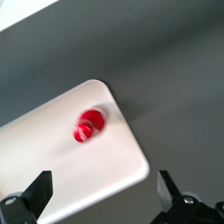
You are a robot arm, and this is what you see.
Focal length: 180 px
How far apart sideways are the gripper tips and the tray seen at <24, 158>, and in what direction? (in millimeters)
left: 212
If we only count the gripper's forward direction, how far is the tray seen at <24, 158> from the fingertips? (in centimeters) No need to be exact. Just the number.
27
